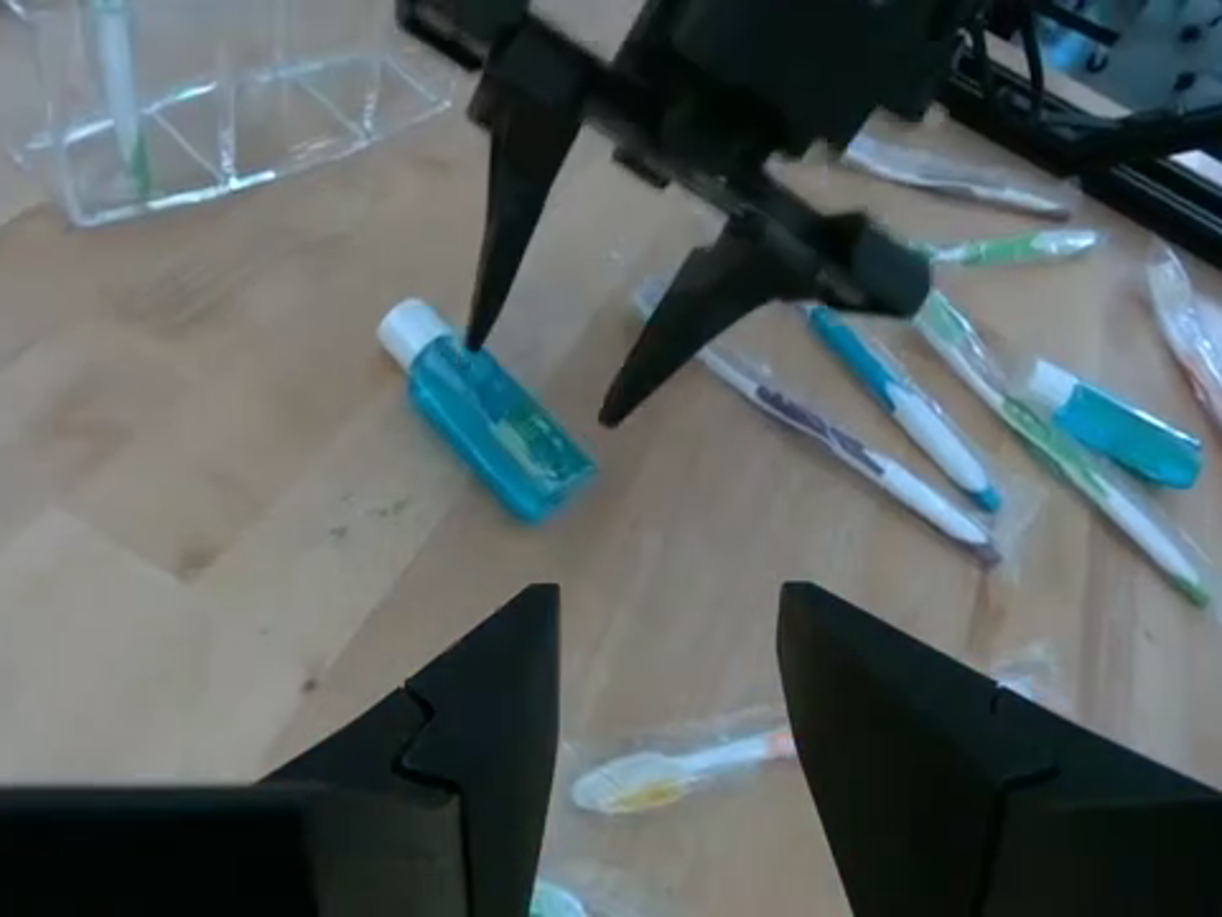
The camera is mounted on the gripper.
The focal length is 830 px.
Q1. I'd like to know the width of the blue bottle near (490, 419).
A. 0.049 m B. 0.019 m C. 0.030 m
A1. C.

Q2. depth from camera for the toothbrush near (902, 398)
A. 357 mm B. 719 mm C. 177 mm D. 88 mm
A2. A.

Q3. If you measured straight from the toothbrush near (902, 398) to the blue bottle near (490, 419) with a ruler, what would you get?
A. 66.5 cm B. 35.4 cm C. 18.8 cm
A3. C.

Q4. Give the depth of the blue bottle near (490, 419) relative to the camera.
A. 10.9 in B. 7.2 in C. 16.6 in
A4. A.

